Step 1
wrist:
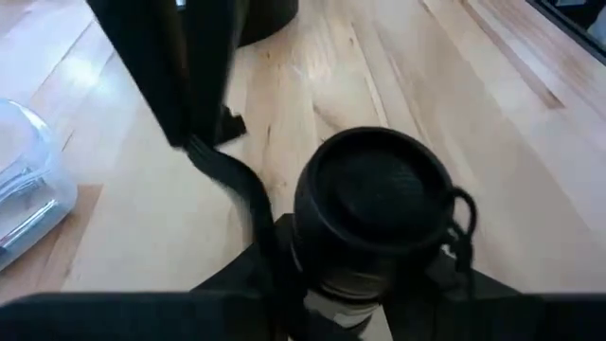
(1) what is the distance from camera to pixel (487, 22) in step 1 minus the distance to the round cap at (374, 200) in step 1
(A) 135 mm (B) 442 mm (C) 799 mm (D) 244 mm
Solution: D
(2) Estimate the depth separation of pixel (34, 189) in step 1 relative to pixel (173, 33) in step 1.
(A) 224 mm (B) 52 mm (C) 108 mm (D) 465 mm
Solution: C
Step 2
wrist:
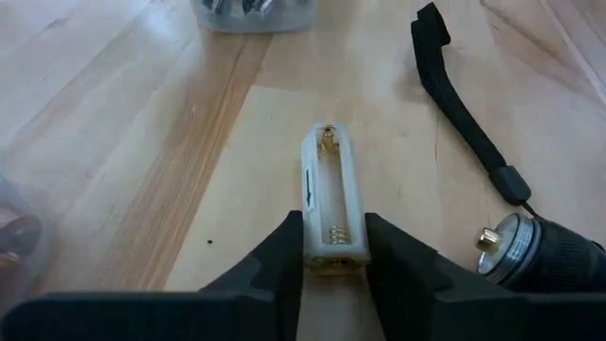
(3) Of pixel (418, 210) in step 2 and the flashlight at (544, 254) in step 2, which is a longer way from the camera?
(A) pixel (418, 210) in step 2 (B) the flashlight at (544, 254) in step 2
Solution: A
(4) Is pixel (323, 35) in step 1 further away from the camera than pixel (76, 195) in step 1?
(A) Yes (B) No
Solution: A
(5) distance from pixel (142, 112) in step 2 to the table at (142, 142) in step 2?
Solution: 19 mm
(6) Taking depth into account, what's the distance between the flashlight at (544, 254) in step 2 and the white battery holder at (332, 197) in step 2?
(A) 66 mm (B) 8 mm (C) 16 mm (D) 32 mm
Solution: A
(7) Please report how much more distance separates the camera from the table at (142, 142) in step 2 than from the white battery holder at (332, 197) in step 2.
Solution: 27 mm
